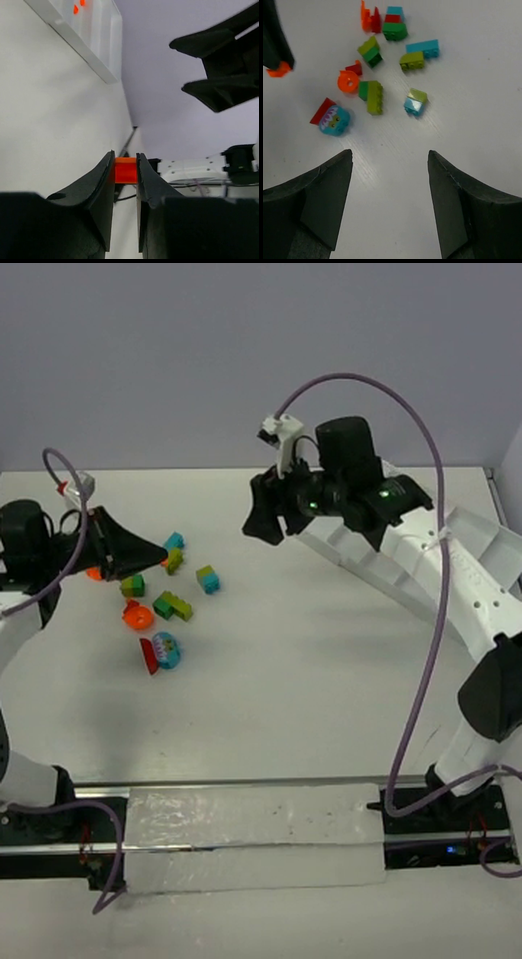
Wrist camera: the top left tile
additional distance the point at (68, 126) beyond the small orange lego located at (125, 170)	33 centimetres
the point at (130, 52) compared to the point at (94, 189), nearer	the point at (94, 189)
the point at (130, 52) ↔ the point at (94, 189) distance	80 centimetres
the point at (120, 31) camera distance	74 centimetres
